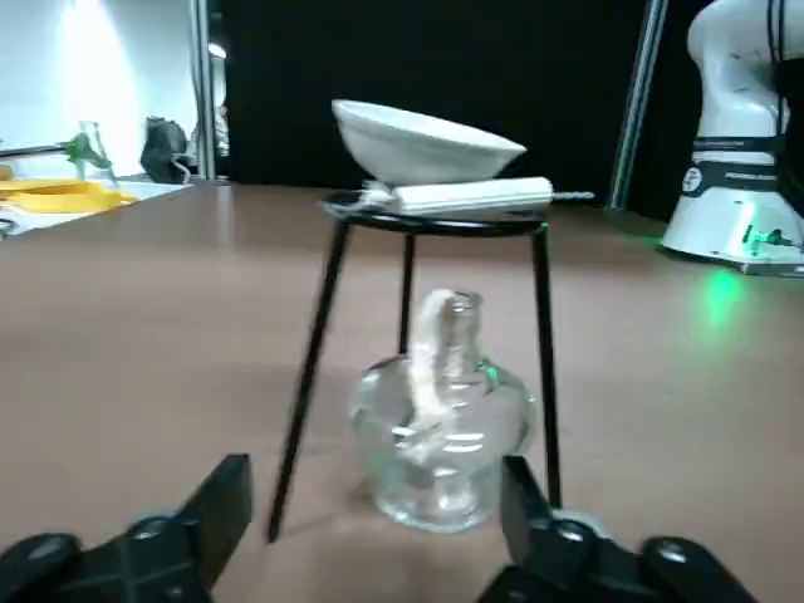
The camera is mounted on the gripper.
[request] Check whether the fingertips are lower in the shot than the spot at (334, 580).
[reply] No.
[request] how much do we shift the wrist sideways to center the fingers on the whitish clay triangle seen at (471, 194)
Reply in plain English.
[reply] Roughly 1 inch right.
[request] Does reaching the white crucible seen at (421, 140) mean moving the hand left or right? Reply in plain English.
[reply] Easy: right.
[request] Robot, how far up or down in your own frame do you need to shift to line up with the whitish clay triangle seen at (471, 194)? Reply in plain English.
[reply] About 3 inches up.
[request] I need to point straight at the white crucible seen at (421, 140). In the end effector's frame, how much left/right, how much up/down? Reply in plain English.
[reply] Move the gripper 1 inch right and 4 inches up.
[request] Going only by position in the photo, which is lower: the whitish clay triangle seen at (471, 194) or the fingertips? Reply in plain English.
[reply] The fingertips are lower in the photo.
